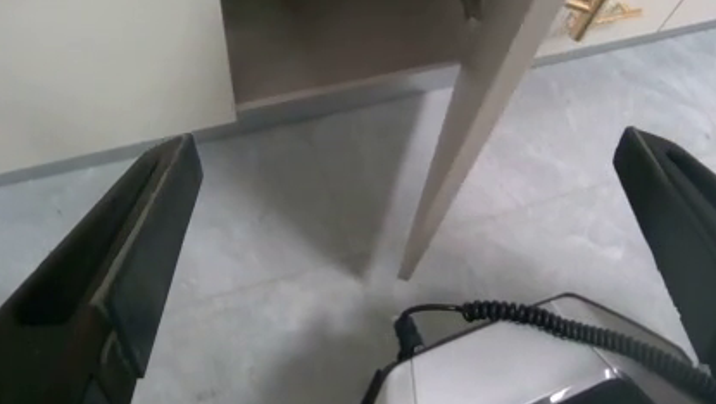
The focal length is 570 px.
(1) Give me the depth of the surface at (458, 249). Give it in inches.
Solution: roughly 37.0 inches
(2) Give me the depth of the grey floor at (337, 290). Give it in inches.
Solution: roughly 34.9 inches
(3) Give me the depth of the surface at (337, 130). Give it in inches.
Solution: roughly 38.8 inches
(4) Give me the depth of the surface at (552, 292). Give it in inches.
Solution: roughly 36.8 inches
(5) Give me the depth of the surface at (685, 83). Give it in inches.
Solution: roughly 45.4 inches
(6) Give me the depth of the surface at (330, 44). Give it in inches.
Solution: roughly 35.3 inches
